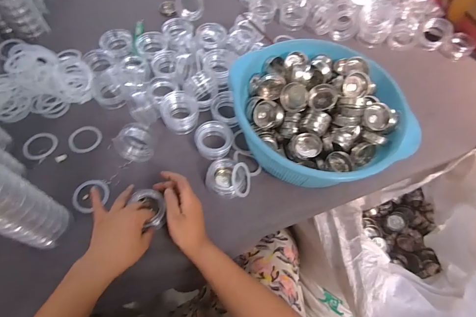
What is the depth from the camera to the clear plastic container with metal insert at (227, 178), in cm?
49.0
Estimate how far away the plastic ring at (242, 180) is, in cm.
48.0
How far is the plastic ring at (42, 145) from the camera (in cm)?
52.0
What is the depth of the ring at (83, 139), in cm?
53.4
